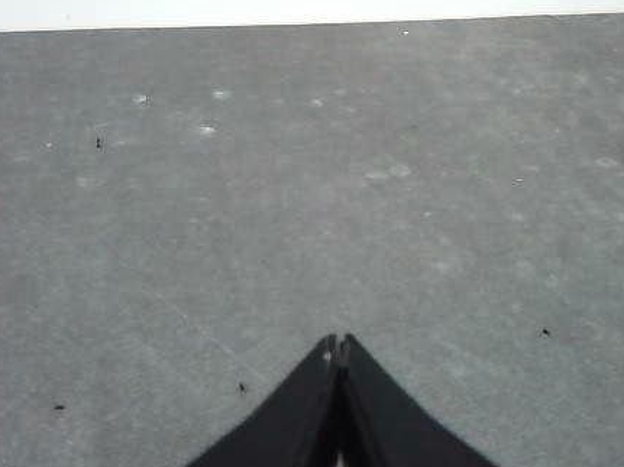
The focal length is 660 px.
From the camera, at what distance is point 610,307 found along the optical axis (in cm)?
33.1

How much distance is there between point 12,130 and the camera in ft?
1.606

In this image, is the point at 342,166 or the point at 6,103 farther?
the point at 6,103

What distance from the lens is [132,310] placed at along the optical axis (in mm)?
323

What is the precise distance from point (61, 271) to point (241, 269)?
9.2 cm

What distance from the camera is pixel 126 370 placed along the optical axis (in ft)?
0.952

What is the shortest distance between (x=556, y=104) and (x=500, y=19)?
0.859 ft

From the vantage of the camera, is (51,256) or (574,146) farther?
(574,146)

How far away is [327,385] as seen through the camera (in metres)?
0.109

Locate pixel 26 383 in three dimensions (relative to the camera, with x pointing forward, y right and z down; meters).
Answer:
(0.284, -0.120, 0.063)

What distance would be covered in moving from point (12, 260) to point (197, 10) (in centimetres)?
44.1

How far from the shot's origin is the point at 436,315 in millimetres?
324

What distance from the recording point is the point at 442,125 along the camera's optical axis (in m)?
0.514

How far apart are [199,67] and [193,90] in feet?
0.193

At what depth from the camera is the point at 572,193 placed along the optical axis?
42.8 cm

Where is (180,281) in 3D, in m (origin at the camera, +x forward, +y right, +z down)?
(0.342, -0.068, 0.025)

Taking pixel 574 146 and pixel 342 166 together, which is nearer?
pixel 342 166

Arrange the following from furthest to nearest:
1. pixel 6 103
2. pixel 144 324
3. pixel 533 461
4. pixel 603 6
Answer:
pixel 603 6
pixel 6 103
pixel 144 324
pixel 533 461

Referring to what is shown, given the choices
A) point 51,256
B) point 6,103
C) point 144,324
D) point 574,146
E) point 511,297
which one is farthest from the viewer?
point 6,103

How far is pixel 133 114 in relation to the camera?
517 mm

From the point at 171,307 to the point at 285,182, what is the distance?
0.137 metres

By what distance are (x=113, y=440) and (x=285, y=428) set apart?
190 mm

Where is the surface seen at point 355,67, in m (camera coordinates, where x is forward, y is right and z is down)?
(0.623, 0.041, -0.159)
